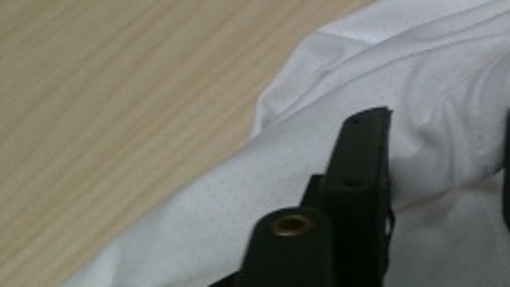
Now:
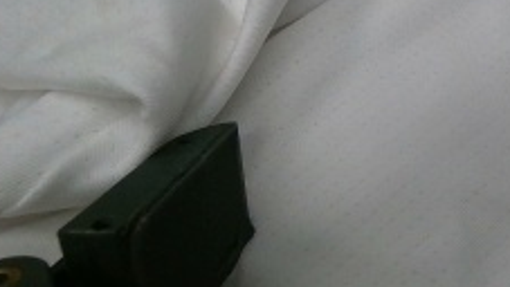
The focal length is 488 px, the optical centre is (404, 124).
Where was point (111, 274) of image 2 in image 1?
on the gripper
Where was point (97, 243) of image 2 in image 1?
on the gripper
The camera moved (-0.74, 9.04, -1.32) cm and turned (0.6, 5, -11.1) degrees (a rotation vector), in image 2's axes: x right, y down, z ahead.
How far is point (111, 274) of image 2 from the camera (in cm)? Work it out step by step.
Match in image 1: it moves with the camera, so can't triangulate
Depth: about 6.0 cm
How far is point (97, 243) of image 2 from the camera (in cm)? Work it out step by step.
Match in image 1: it moves with the camera, so can't triangulate
Depth: about 5.9 cm
